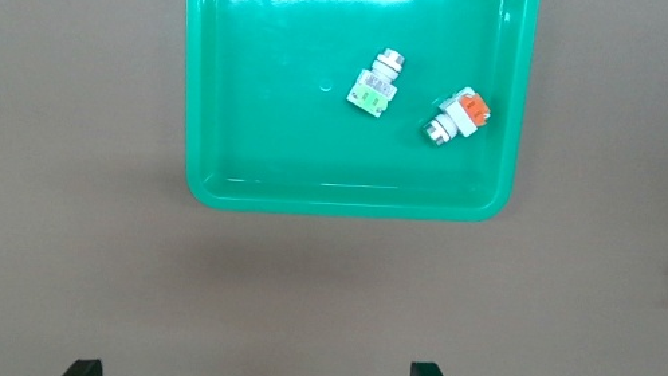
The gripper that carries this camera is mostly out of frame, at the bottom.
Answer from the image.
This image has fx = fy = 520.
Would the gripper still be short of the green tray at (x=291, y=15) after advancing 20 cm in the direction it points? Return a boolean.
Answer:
true
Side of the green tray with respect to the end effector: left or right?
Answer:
right
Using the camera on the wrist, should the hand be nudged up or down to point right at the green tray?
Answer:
up
